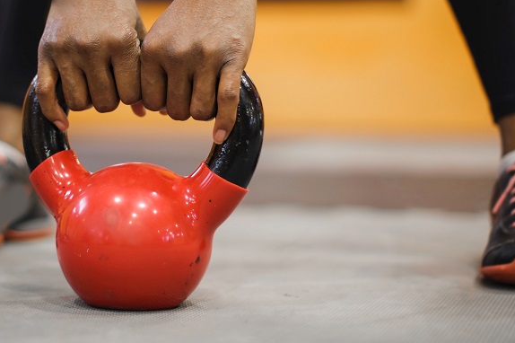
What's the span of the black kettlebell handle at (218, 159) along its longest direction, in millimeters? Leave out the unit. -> 215
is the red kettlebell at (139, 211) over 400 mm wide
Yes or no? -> no
